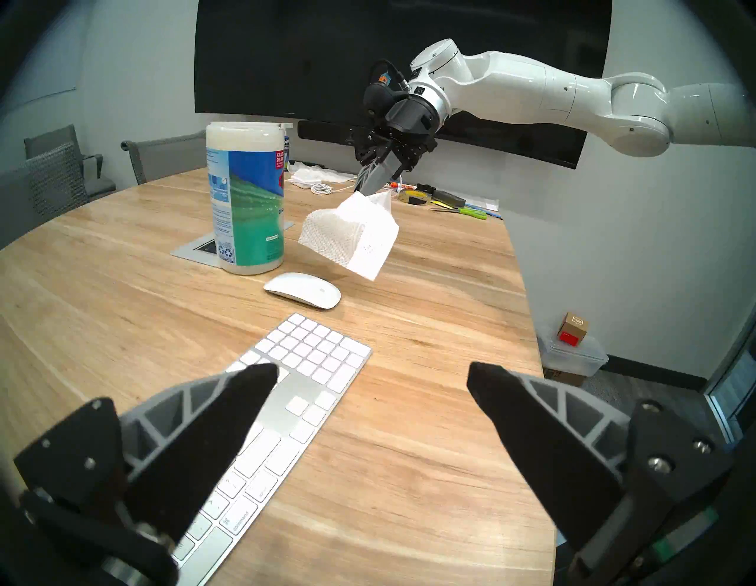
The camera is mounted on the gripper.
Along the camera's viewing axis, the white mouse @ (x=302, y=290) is 399 mm out.
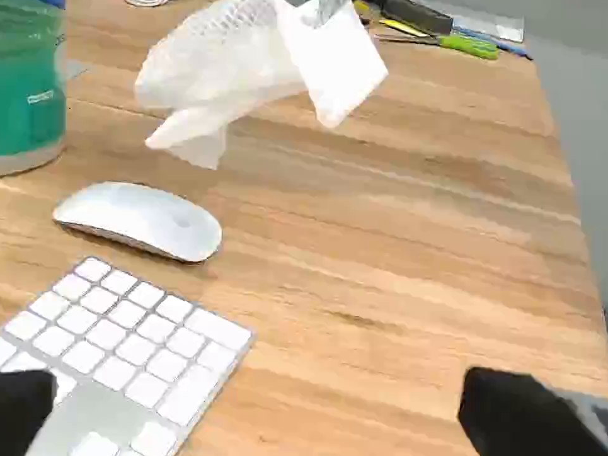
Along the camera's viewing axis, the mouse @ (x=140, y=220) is 393 mm out.
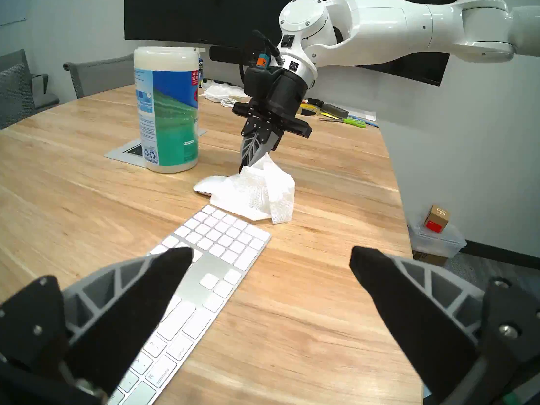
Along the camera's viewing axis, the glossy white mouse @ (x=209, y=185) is 402 mm out.
